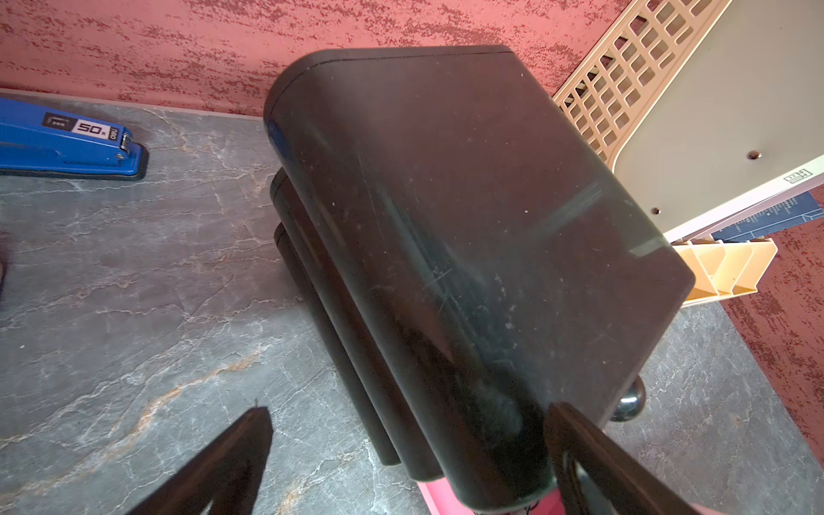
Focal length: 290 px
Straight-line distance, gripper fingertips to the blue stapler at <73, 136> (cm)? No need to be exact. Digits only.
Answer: 32
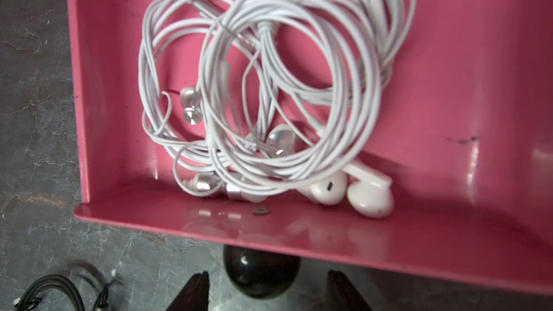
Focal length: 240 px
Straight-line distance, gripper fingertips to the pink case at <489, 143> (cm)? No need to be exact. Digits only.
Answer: 10
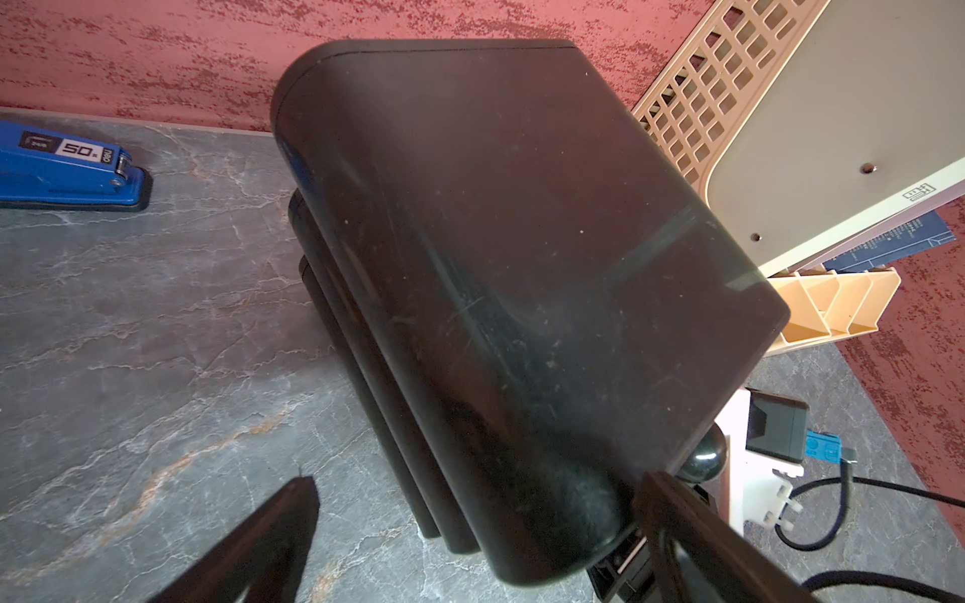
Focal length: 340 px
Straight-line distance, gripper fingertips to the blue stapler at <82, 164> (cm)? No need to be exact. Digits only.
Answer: 32
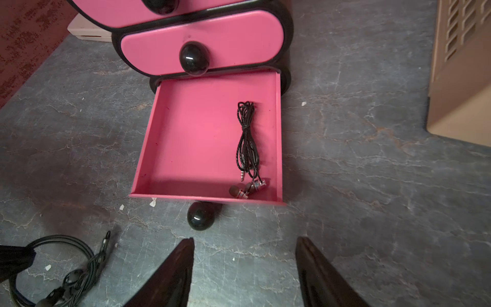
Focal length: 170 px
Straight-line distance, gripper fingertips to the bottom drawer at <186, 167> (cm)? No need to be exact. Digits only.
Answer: 16
